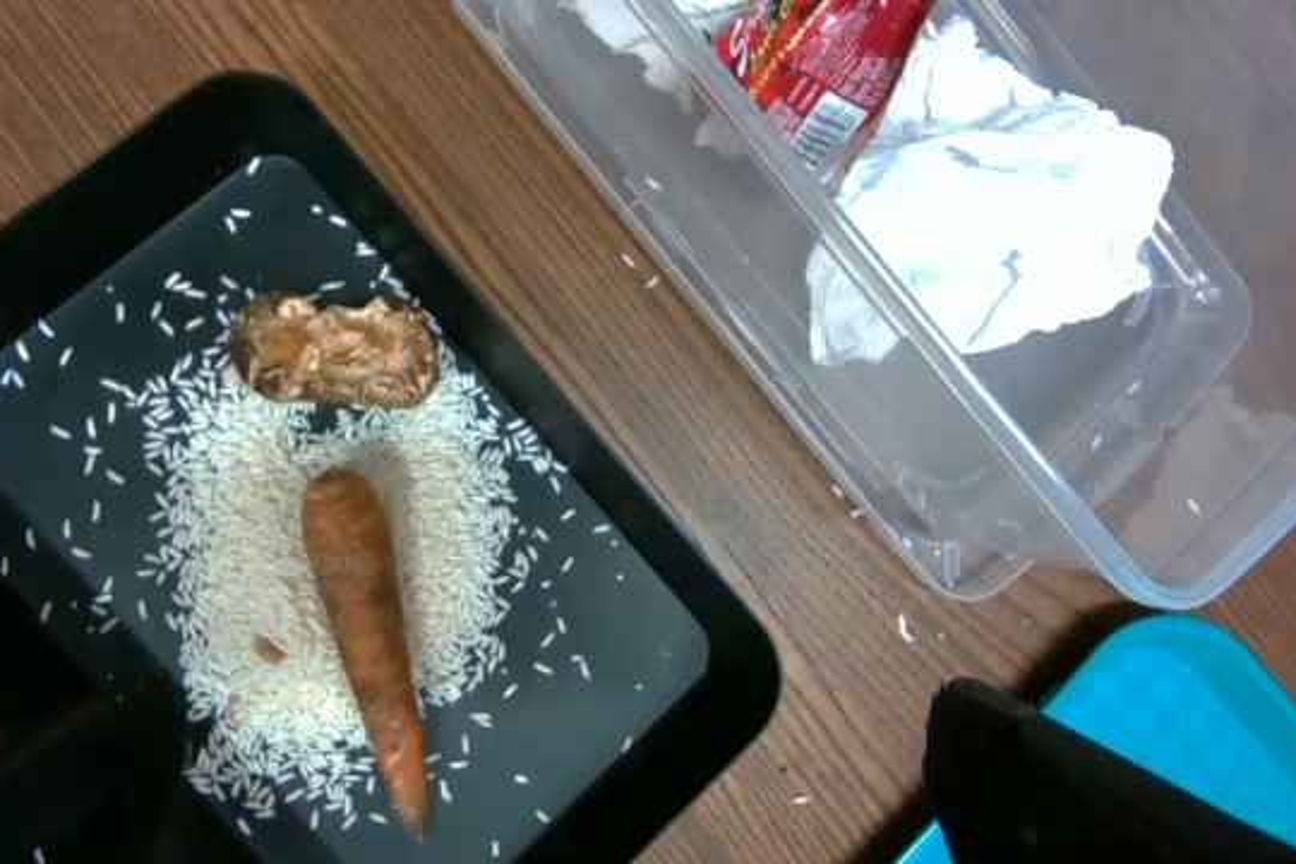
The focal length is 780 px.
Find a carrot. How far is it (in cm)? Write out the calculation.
Pixel: (346, 529)
Opposite edges: (336, 468), (391, 802)
Size in the image = √((391 - 336)² + (802 - 468)²) = 338 px
Actual size ≈ 11.1 cm
Distance = focal length × actual size / size in the image = 780 × 11.1 / 338 = 25.6 cm
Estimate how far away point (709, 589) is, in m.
0.262
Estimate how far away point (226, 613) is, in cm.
26.3
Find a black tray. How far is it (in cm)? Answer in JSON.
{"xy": [42, 265], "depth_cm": 24.4}
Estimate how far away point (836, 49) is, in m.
0.281
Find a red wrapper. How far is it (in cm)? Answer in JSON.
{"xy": [814, 51], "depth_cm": 28.1}
